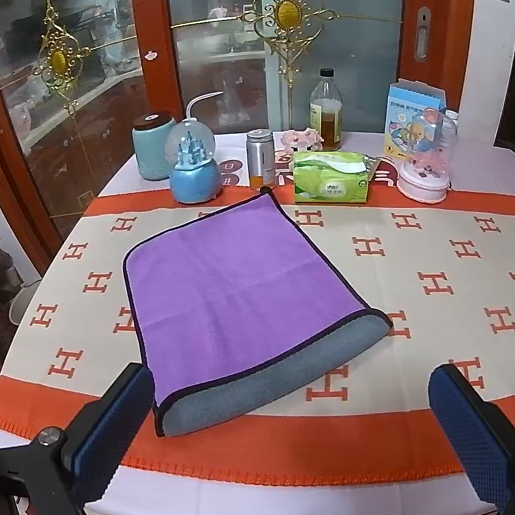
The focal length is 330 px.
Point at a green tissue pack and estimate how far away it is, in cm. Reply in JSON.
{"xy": [331, 178], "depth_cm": 55.8}
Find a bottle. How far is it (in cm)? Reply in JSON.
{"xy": [326, 110], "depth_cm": 68.0}
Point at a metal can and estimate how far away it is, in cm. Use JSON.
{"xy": [261, 159], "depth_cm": 58.7}
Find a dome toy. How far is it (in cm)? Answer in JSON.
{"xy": [427, 156], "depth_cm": 55.6}
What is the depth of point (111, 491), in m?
0.259
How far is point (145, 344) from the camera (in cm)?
38.8
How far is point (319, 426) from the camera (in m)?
0.322
